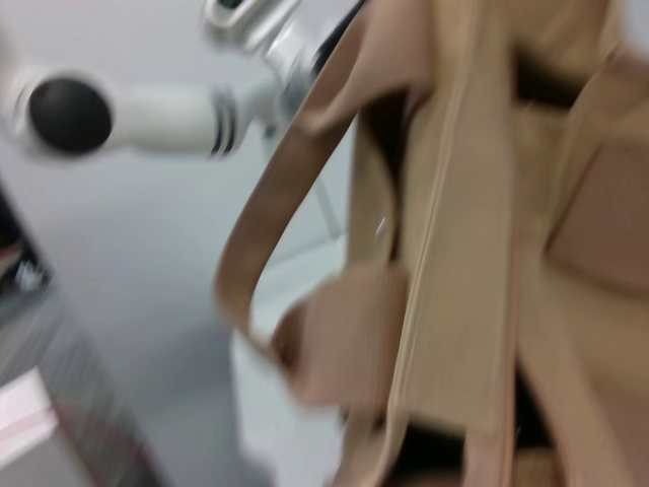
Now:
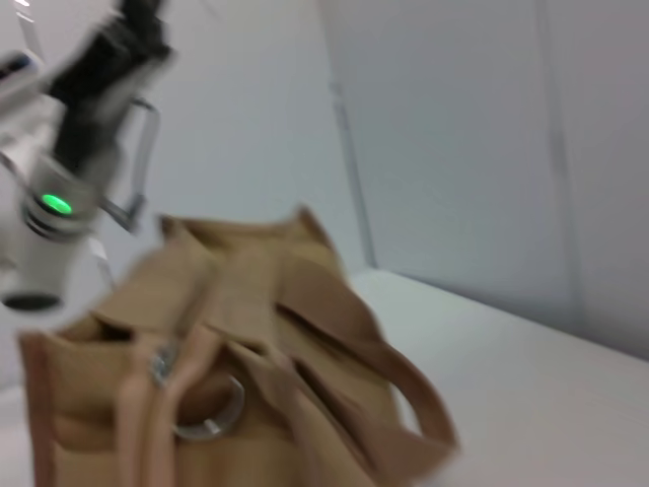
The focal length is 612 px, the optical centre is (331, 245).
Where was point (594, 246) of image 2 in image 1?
out of view
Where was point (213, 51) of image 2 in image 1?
out of view
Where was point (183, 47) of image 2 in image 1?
out of view
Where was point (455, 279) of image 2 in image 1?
out of view
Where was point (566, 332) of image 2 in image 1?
out of view
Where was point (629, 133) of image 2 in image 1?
out of view
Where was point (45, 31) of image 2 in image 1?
out of view
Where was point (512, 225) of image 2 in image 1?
out of view
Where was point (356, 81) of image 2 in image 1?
out of view
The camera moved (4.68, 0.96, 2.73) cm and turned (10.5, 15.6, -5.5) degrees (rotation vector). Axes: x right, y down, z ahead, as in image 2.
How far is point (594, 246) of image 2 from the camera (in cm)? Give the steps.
In image 1: out of view, so can't triangulate
Depth ~ 68.1 cm
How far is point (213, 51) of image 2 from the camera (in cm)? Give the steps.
In image 1: out of view, so can't triangulate
Depth ~ 90.3 cm
